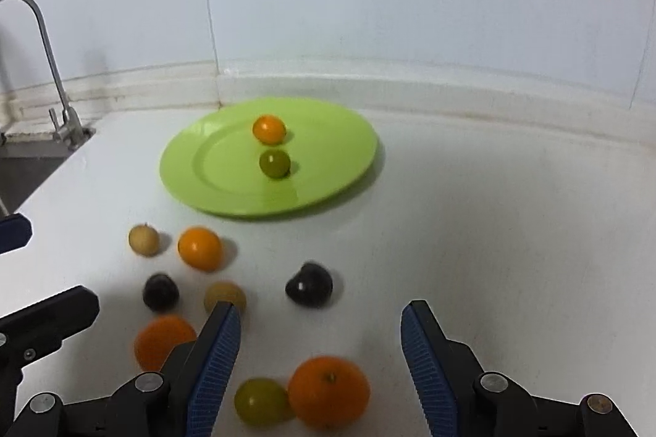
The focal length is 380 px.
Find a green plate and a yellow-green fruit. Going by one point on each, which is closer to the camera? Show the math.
Green plate: at (210, 165), depth ≈ 37.2 cm
Yellow-green fruit: at (223, 290), depth ≈ 22.9 cm
Depths: 22.9 < 37.2
Closer to the camera: yellow-green fruit
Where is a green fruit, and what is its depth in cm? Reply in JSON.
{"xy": [261, 399], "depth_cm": 17.2}
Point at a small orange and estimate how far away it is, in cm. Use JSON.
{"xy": [327, 387], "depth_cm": 16.7}
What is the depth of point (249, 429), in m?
0.18
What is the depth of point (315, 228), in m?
0.30
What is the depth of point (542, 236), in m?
0.28
